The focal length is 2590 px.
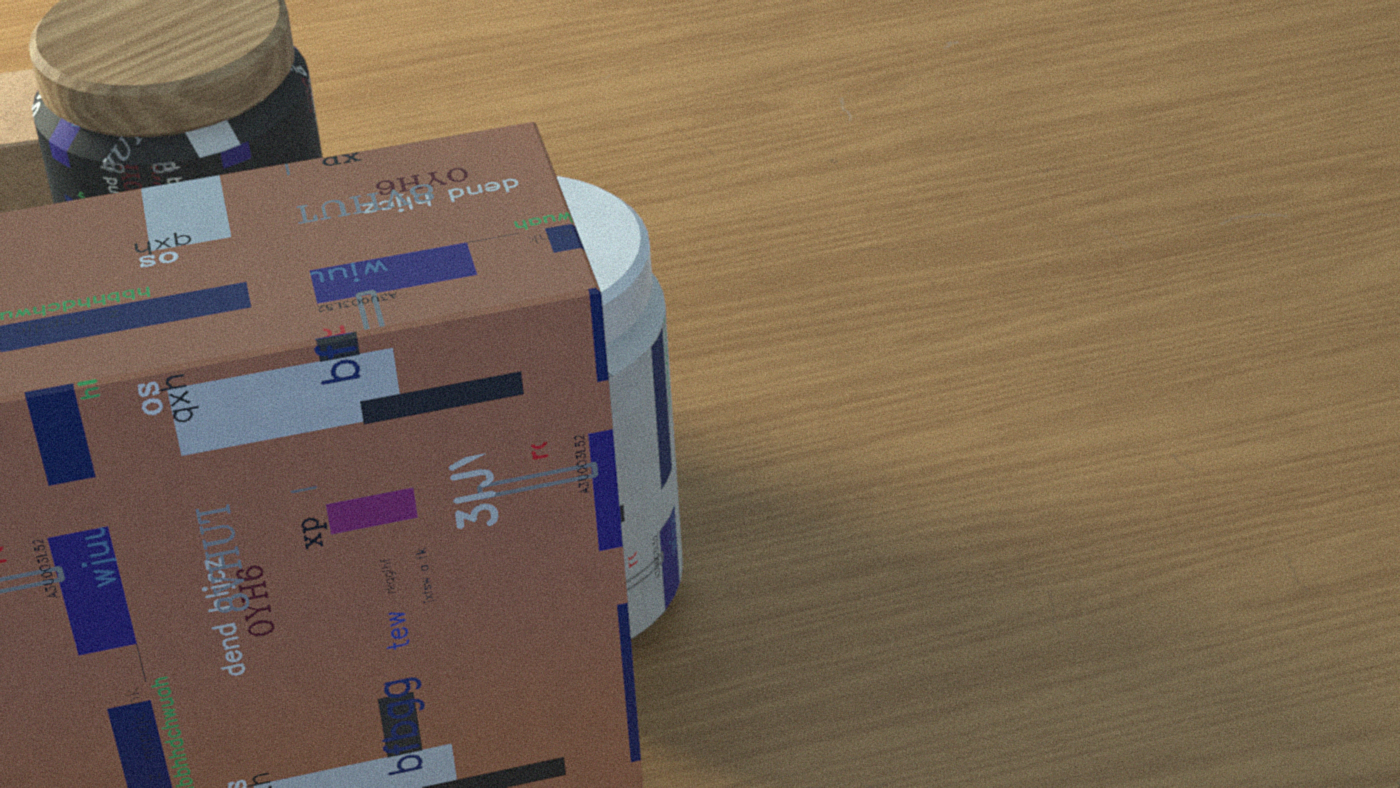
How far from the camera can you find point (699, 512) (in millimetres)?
690

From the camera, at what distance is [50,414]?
434mm

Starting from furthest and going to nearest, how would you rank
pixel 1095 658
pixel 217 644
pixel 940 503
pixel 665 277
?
1. pixel 665 277
2. pixel 940 503
3. pixel 1095 658
4. pixel 217 644

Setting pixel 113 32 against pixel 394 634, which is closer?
pixel 394 634

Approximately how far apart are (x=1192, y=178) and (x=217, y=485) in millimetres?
434

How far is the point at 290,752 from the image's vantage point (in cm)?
49.4

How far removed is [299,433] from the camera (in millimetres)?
450

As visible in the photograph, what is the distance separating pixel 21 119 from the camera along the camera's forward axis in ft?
2.505

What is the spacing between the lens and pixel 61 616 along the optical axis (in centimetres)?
46.1

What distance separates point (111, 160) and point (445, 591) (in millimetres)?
216

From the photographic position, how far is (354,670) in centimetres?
48.5

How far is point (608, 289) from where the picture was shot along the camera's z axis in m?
0.587

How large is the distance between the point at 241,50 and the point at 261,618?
0.218 meters

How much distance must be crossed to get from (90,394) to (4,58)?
0.498 meters

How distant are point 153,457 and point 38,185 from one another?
13.44 inches

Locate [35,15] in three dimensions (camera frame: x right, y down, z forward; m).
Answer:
(-0.237, -0.135, 0.921)

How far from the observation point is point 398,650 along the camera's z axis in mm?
485

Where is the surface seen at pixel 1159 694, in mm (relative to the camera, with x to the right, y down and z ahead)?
(112, 73, 628)

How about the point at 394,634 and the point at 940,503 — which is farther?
the point at 940,503

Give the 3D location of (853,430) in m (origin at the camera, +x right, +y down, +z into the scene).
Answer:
(0.042, 0.010, 0.714)

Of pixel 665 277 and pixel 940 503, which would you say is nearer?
pixel 940 503

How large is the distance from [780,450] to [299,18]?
0.298 meters

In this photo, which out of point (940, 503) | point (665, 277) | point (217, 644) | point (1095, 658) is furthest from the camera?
point (665, 277)
